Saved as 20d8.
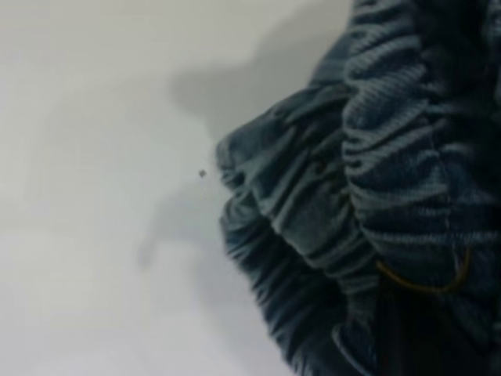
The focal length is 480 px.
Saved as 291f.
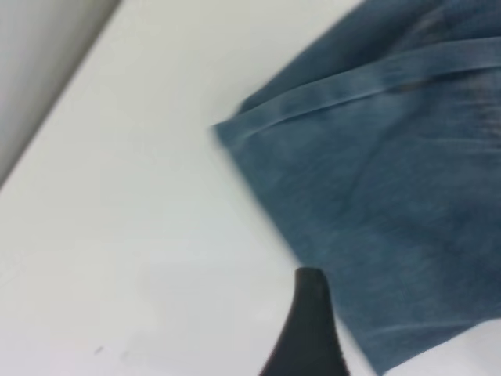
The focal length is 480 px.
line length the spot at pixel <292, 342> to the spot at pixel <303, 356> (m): 0.005
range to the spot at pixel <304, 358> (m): 0.085
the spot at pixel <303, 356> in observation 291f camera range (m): 0.086
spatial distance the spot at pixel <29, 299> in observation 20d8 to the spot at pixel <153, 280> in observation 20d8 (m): 0.102
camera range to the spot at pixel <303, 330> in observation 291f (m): 0.094
